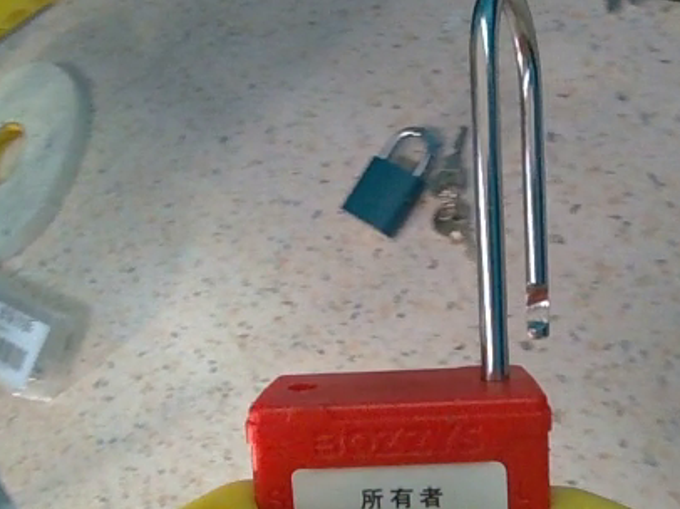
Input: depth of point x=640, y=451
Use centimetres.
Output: 17.7 cm
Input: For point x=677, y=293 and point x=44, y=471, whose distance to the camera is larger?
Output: point x=44, y=471
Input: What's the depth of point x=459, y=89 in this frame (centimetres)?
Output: 25.2 cm
